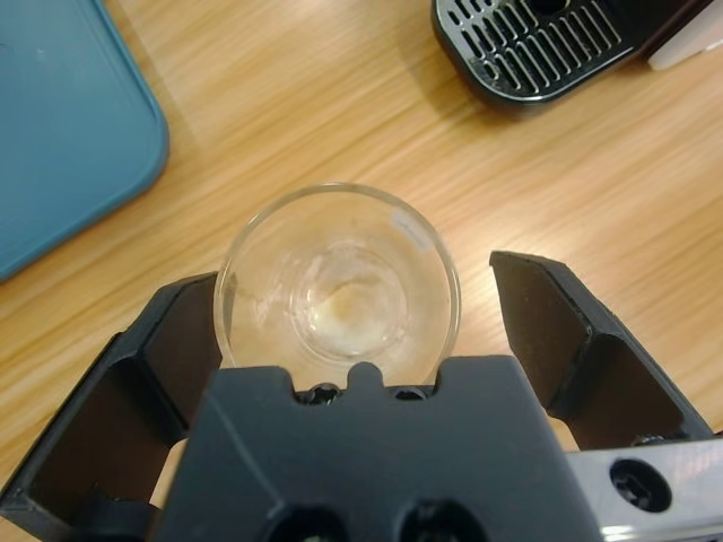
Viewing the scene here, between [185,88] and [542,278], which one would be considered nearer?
[542,278]

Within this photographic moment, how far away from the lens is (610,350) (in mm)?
75

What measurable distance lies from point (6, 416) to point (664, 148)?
392 mm

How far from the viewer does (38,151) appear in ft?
0.592

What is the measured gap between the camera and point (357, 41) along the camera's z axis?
18.1cm

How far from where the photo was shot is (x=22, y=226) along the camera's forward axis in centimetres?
18.0

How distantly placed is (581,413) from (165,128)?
0.219 meters

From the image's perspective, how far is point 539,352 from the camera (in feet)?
0.313

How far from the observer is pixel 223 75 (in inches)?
7.15

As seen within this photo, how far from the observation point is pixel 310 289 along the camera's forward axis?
178mm

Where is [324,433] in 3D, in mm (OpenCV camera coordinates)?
(-6, 21, 49)

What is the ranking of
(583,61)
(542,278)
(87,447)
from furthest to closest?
1. (583,61)
2. (542,278)
3. (87,447)

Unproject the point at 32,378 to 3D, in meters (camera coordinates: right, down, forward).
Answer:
(-0.186, 0.048, 0.181)

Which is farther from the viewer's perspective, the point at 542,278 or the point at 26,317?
the point at 26,317

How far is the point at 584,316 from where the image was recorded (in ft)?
0.259

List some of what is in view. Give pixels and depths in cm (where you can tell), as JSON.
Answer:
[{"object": "pale tan residue", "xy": [345, 308], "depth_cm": 17.8}, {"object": "small clear glass cup", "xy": [337, 283]}]

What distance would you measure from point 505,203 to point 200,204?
163 millimetres
